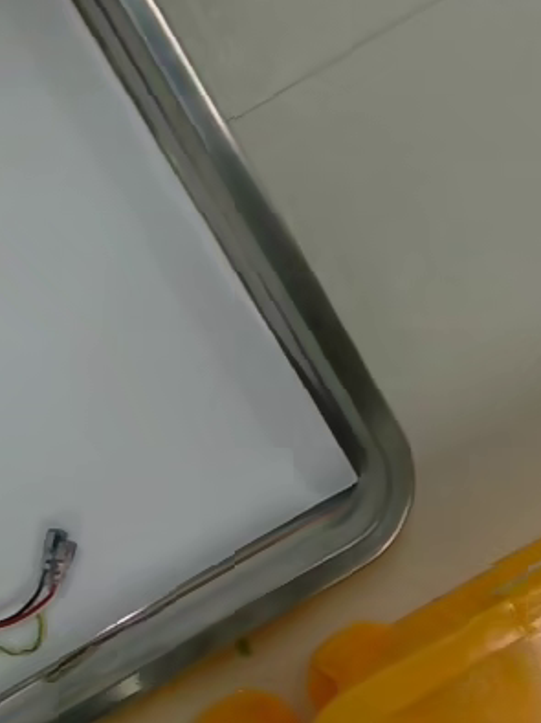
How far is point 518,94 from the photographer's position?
0.30 meters

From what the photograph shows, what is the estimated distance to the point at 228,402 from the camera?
0.986ft

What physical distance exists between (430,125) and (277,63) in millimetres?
65

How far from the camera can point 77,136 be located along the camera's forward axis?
0.974 ft

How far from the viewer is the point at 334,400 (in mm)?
298

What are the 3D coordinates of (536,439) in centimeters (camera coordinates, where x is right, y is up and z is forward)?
(11.6, -3.4, 30.8)

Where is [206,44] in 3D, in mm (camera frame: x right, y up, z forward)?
(-25, 122, 299)

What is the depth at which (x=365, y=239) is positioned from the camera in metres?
0.30

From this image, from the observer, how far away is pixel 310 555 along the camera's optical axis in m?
0.29

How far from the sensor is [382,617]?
12.13 inches

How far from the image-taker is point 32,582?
30.0 centimetres

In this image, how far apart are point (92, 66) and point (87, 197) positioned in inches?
1.93

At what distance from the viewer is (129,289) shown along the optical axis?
29.9 centimetres

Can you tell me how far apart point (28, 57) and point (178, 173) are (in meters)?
0.07

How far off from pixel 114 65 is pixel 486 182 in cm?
15.5

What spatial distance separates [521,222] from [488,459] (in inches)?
3.95

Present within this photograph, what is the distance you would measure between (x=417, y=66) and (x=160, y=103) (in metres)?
0.10

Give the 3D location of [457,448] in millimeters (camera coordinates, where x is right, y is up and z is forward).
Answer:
(81, -38, 307)
